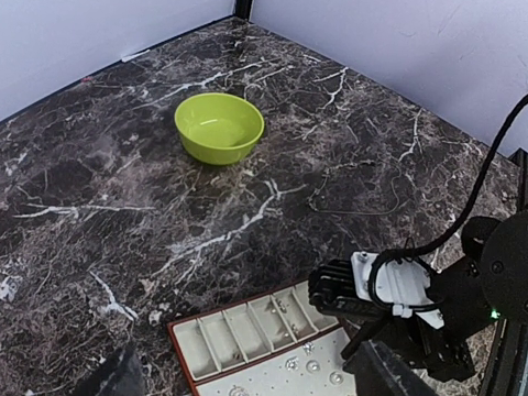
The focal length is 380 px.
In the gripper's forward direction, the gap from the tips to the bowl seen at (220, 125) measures 17 inches.
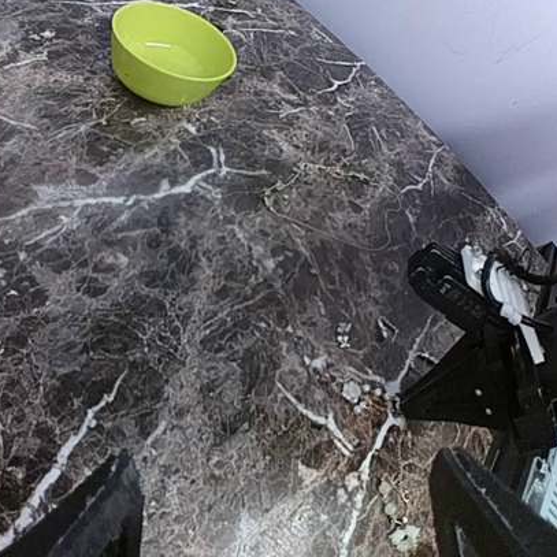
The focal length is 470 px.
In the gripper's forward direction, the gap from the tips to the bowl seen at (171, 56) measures 15 inches.
